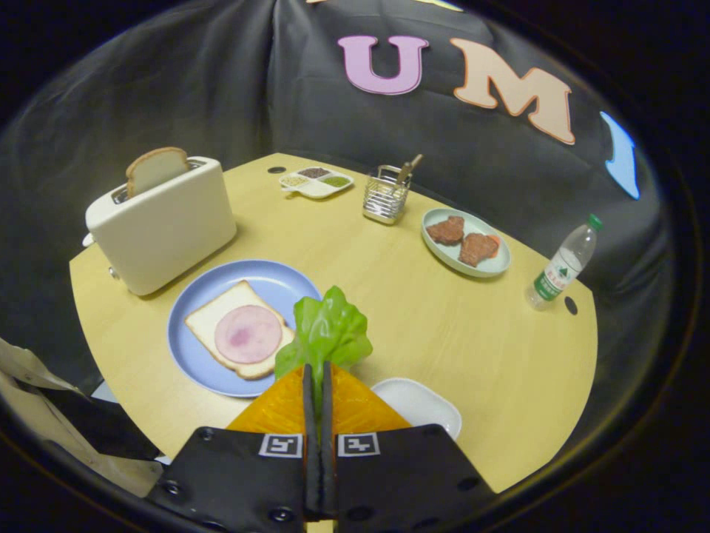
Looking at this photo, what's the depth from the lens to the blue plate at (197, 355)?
0.23m
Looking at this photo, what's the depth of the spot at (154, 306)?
0.28m
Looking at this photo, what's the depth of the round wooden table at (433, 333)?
0.33m
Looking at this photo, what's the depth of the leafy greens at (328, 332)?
0.16m
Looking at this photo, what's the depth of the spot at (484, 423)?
0.22m
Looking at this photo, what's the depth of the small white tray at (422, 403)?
0.24m
